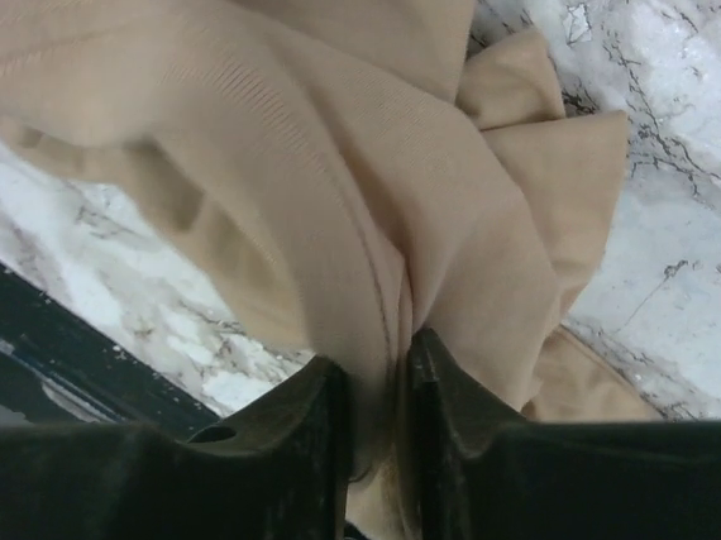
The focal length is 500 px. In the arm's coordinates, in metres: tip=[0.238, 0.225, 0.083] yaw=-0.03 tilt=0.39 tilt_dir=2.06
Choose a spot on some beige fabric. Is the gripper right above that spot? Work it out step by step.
Beige fabric: pixel (369, 189)
Spot straight below the gripper: (384, 334)
Offset right in the picture ≈ -0.003 m
Offset up in the picture ≈ 0.045 m
Picture right, in the arm's axes = (cos(yaw), sin(yaw)) = (cos(-0.03), sin(-0.03)) = (1.000, -0.030)
Picture up, in the arm's axes = (-sin(yaw), cos(yaw)) = (0.030, 1.000)
Move = offset right × picture right + offset up × picture up = -0.003 × (1.000, -0.030) + 0.045 × (0.030, 1.000) = (-0.002, 0.045) m
Goal = tip + move = (0.238, 0.225) + (-0.002, 0.045) = (0.236, 0.270) m
Distance to move = √((-0.002)² + 0.045²) = 0.045 m
Lined up (within 0.02 m)? 0.045 ≥ 0.02, so no
